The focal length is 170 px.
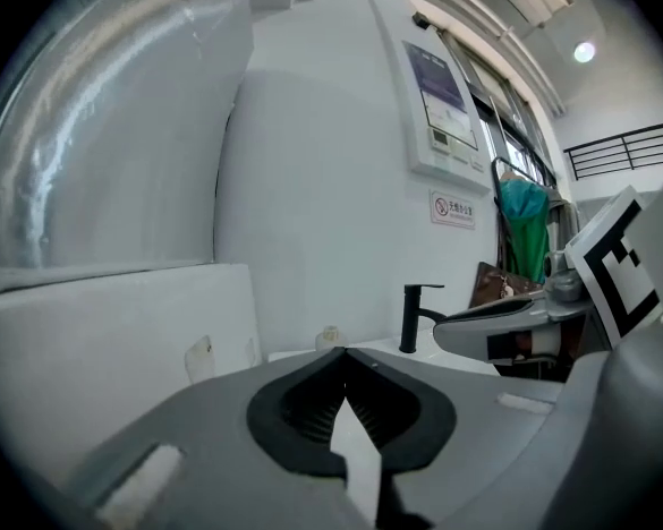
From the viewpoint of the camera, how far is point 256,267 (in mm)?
385

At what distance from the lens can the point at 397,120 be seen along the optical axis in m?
0.466

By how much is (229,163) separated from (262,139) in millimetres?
105

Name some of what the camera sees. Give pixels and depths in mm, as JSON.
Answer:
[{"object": "bottle", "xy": [330, 338], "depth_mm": 336}]

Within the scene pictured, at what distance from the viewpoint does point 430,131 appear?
450 millimetres

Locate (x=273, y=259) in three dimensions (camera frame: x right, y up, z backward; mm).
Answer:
(-137, 12, -395)

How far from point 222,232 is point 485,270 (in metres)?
0.891

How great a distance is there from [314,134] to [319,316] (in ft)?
1.627

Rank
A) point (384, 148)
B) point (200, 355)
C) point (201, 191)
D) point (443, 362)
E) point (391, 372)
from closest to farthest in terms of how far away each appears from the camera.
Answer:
point (391, 372)
point (200, 355)
point (201, 191)
point (443, 362)
point (384, 148)

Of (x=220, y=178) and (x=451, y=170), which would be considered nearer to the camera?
(x=220, y=178)

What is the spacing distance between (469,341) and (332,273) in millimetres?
357

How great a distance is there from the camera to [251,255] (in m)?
0.380

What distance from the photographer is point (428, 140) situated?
0.453 m

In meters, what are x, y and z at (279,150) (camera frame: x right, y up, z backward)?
(-0.137, 0.297, -0.387)

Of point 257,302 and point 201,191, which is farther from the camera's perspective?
point 257,302

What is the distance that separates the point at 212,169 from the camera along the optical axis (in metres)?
0.278

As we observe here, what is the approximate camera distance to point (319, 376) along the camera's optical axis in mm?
75

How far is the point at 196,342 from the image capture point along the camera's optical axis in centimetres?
14.6
